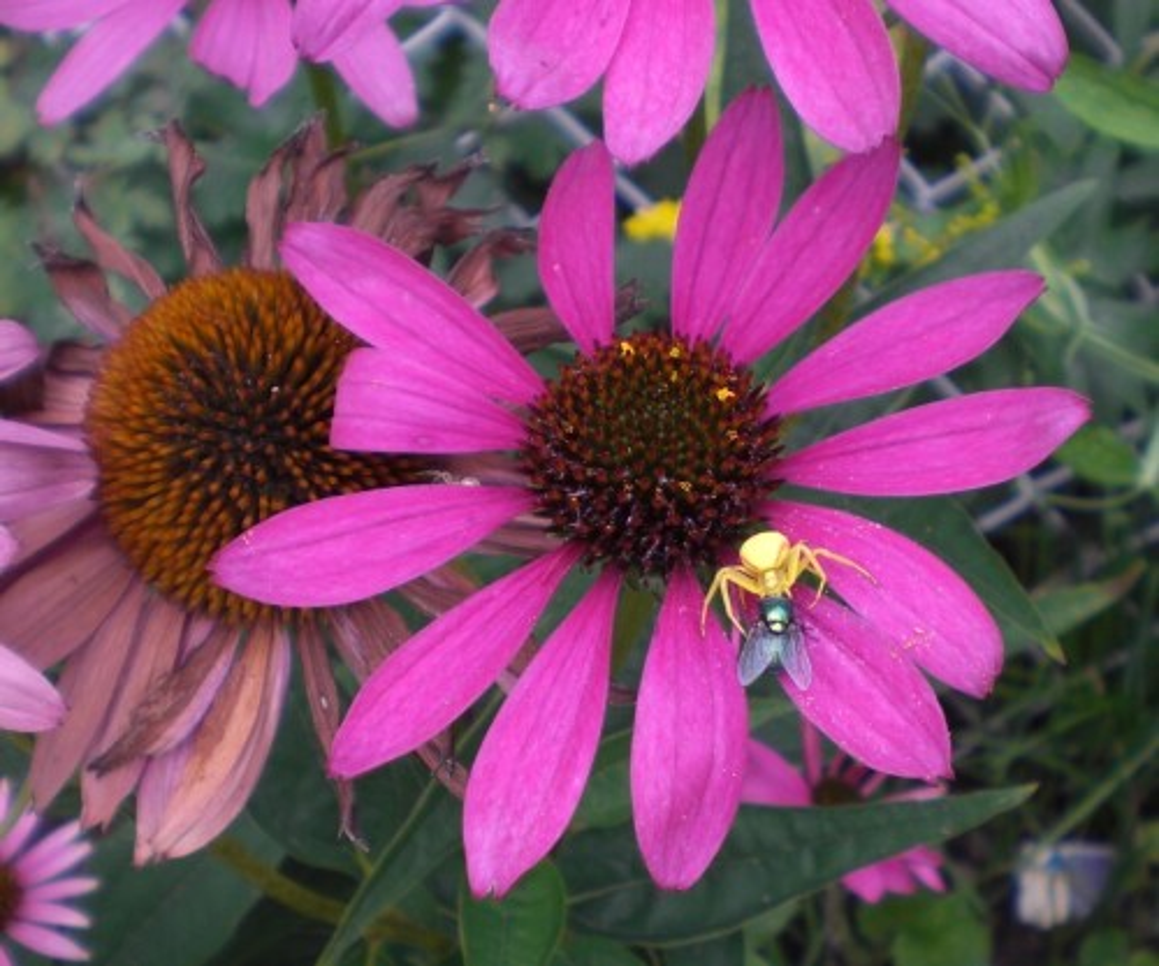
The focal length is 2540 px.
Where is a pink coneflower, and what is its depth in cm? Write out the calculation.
Pixel: (652, 496)
Edges: (249, 594), (1034, 295)
Apparent size = √((1034 - 249)² + (594 - 295)²) = 840 px
Real size ≈ 9.5 cm
Depth = focal length × real size / apparent size = 2540 × 9.5 / 840 = 28.7 cm
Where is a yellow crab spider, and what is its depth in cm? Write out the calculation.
Pixel: (770, 571)
Edges: (705, 596), (847, 557)
Apparent size = √((847 - 705)² + (596 - 557)²) = 147 px
Real size ≈ 1.6 cm
Depth = focal length × real size / apparent size = 2540 × 1.6 / 147 = 27.6 cm
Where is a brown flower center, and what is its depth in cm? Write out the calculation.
Pixel: (221, 427)
Edges: (161, 589), (277, 274)
Apparent size = √((277 - 161)² + (589 - 274)²) = 336 px
Real size ≈ 4.1 cm
Depth = focal length × real size / apparent size = 2540 × 4.1 / 336 = 31.0 cm
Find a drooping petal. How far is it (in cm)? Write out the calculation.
Pixel: (541, 747)
Edges: (480, 895), (613, 571)
Apparent size = √((613 - 480)² + (895 - 571)²) = 350 px
Real size ≈ 3.8 cm
Depth = focal length × real size / apparent size = 2540 × 3.8 / 350 = 27.6 cm
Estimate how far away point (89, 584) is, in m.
0.31
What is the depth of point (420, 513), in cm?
28.8
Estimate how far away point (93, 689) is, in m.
0.30
